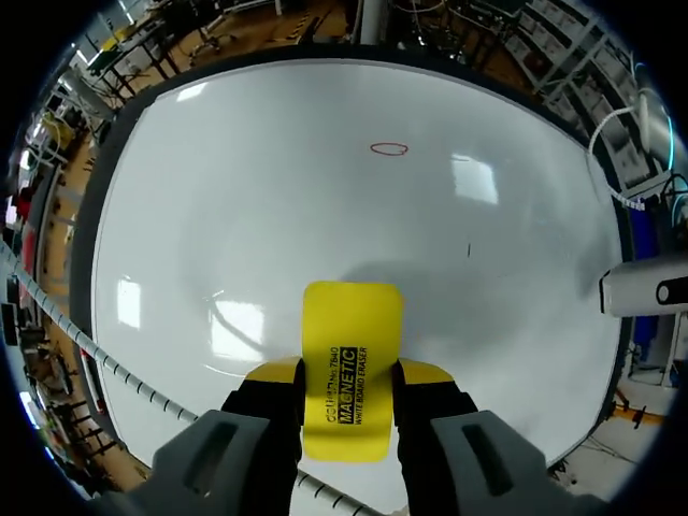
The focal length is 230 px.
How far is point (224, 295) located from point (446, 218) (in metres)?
0.194

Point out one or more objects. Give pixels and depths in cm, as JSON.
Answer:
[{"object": "yellow eraser", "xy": [350, 372], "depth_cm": 9.6}]

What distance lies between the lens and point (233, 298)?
162 millimetres

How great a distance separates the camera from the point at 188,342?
0.154 m

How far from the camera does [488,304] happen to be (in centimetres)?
16.8

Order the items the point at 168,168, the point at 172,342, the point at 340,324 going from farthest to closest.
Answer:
the point at 168,168 → the point at 172,342 → the point at 340,324

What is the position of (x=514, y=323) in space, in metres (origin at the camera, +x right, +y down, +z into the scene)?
(0.155, 0.056, 0.166)

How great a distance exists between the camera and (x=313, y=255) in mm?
168

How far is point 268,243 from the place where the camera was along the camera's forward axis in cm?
16.8

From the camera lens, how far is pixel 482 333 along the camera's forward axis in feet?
0.539

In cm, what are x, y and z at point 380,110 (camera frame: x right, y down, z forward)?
(3.1, -15.4, 18.9)

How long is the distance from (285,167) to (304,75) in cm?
13.8

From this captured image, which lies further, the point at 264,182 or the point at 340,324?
the point at 264,182

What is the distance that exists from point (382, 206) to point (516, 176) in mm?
166

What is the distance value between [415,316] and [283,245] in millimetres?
115

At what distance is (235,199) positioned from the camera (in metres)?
0.172

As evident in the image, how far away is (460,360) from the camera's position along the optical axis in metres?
0.161

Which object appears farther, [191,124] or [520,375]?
[191,124]
